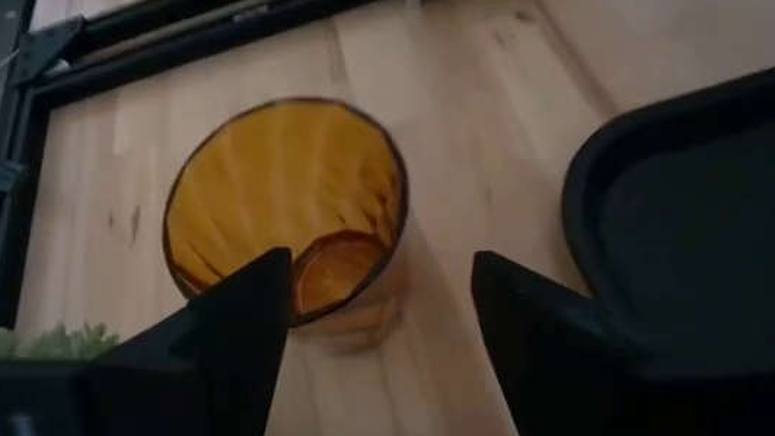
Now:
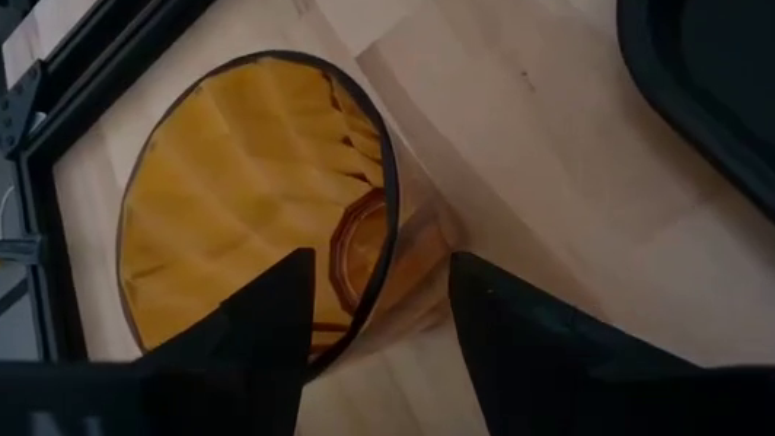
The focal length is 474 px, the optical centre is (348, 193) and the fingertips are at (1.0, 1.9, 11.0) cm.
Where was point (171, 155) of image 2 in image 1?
[227, 150]
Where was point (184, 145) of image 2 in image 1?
[239, 145]
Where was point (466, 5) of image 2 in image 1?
[464, 126]
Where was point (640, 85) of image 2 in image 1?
[566, 232]
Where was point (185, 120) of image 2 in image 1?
[253, 127]
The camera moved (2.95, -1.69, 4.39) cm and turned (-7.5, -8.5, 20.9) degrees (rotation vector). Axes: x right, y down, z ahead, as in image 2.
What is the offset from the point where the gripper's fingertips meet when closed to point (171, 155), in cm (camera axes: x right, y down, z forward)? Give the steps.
In image 1: (227, 150)
Lens distortion: small
Corrected for the turn = (227, 150) rotated by (7.5, 8.5, -20.9) degrees = (279, 123)
Disparity in x = 279 - 171 = 108 px
Pixels from centre = 279 - 348 = -69 px
Depth = (focal length × move right - pixels from centre × move ahead) / disparity = (474 × 2.95 - (-69) × 4.39) / 108 = (1398.3 - (-302.91)) / 108 = 1701.21 / 108 = 15.8 cm
Right of the camera = (x - centre x) × depth / focal length = (171 - 348) × 15.8 / 474 = -5.9 cm
Down from the camera = (y - centre y) × depth / focal length = (155 - 193) × 15.8 / 474 = -1.3 cm
From the fingertips = (right, down, depth) - fingertips = (-5.9, -1.3, 15.8) - (1.0, 1.9, 11.0) = (-6.9, -3.2, 4.8) cm
Between the fingers? no
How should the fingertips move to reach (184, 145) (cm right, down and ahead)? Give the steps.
In image 1: (239, 145)
Lens distortion: small
Corrected for the turn = (239, 145) rotated by (7.5, 8.5, -20.9) degrees = (288, 114)
Disparity in x = 288 - 184 = 104 px
Pixels from centre = 288 - 348 = -60 px
Depth = (focal length × move right - pixels from centre × move ahead) / disparity = (474 × 2.95 - (-60) × 4.39) / 104 = (1398.3 - (-263.4)) / 104 = 1661.7 / 104 = 16.0 cm
Right of the camera = (x - centre x) × depth / focal length = (184 - 348) × 16.0 / 474 = -5.5 cm
Down from the camera = (y - centre y) × depth / focal length = (145 - 193) × 16.0 / 474 = -1.6 cm
From the fingertips = (right, down, depth) - fingertips = (-5.5, -1.6, 16.0) - (1.0, 1.9, 11.0) = (-6.5, -3.5, 5.0) cm
Between the fingers? no
